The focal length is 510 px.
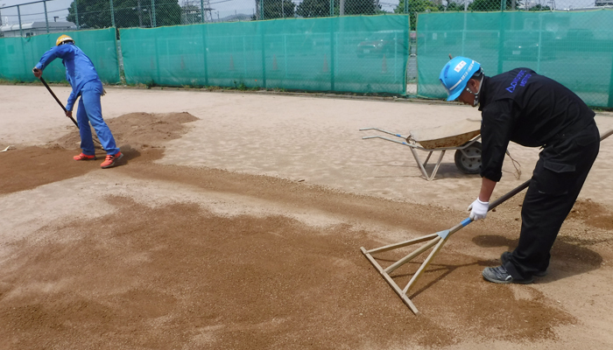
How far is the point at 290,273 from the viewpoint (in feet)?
13.2

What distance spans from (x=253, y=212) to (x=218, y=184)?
129 cm

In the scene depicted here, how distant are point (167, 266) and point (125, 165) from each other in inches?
158

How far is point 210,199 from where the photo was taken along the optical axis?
5875 mm

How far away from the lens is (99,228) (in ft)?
16.5

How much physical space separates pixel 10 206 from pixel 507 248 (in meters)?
5.33

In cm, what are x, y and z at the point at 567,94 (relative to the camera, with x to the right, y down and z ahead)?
(179, -55, 349)

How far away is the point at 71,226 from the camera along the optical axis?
512 centimetres

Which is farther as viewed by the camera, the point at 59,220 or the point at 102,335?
the point at 59,220

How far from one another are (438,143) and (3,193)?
545cm

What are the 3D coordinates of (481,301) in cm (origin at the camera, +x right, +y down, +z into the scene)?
(122, 88, 357)

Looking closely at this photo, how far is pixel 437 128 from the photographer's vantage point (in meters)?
6.78

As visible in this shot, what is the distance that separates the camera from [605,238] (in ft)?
15.0

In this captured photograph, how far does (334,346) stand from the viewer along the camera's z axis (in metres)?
3.13

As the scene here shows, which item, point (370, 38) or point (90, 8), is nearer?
point (370, 38)

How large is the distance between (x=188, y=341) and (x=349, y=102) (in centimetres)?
1138

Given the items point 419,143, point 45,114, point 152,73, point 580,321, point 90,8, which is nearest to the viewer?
point 580,321

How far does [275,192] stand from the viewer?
20.2 feet

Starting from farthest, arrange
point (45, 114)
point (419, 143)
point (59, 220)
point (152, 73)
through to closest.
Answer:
point (152, 73), point (45, 114), point (419, 143), point (59, 220)

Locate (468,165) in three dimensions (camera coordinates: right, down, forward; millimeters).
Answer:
(2139, -122, 6758)

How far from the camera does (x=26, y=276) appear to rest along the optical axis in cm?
412

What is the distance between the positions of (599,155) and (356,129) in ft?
13.7

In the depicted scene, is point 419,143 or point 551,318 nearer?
point 551,318
